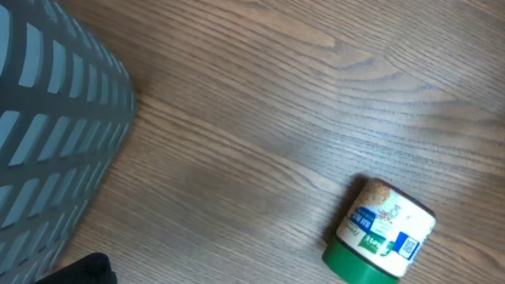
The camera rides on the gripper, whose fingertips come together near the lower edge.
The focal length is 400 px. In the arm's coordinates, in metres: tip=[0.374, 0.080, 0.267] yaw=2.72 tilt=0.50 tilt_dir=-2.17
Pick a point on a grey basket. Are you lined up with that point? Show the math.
Grey basket: pixel (29, 108)
Going straight down, the gripper lands at: (277, 183)
Error right in the image ~ -0.107 m
Error up in the image ~ 0.046 m
Image right, in the arm's axes = (cos(yaw), sin(yaw)) = (cos(2.72), sin(2.72)) = (-0.912, 0.409)
Image up, in the arm's axes = (-sin(yaw), cos(yaw)) = (-0.409, -0.912)
Move = error right * image right + error up * image up = -0.107 * (-0.912, 0.409) + 0.046 * (-0.409, -0.912) = (0.079, -0.086) m
Goal = tip + move = (0.374, 0.080) + (0.079, -0.086) = (0.453, -0.006) m
Length of the move = sqrt(0.079**2 + (-0.086)**2) = 0.117 m
Lined up (within 0.02 m)? 0.117 >= 0.02, so no
